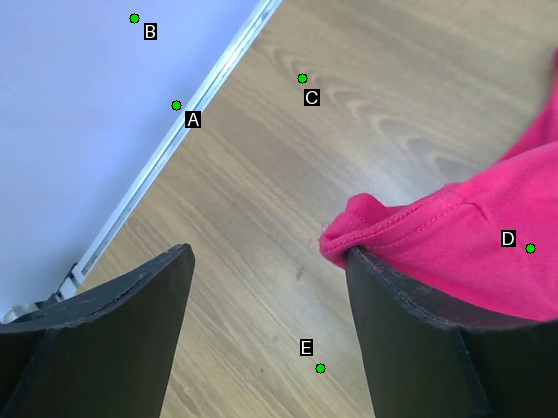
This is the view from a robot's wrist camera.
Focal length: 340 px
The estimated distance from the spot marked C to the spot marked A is 0.149 meters.
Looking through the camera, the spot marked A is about 0.364 meters away.
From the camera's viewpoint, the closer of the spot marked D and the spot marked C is the spot marked D.
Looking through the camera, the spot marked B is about 0.286 meters away.
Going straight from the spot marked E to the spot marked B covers 0.319 meters.
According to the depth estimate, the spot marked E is 0.258 meters from the camera.
